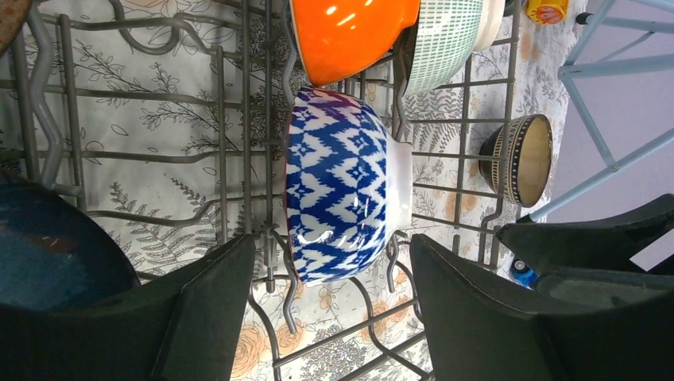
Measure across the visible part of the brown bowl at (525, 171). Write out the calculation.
Real span ≈ 9.8 cm
Edge pixels: (515, 119), (515, 203)
Span in pixels = 203 − 119 = 84 px
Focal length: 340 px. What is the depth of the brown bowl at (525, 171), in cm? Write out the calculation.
Depth = focal length × real span ÷ span in pixels = 340 × 9.8 ÷ 84 = 39.7 cm
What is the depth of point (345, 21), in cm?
15.4
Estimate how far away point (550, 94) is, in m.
0.581
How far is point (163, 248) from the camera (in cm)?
19.4
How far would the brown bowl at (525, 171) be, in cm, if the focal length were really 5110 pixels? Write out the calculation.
Depth = focal length × real span ÷ span in pixels = 5110 × 9.8 ÷ 84 = 596.2 cm
